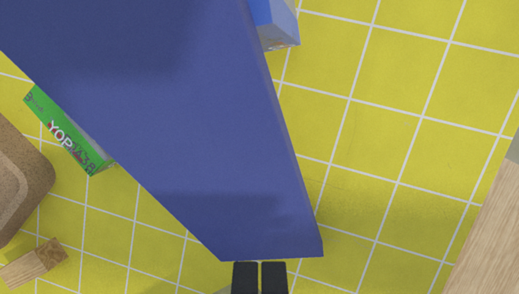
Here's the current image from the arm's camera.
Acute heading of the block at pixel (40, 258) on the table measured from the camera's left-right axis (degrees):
30 degrees
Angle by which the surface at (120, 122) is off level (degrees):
39 degrees
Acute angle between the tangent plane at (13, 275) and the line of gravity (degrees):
90 degrees
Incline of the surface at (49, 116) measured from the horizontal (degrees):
0 degrees
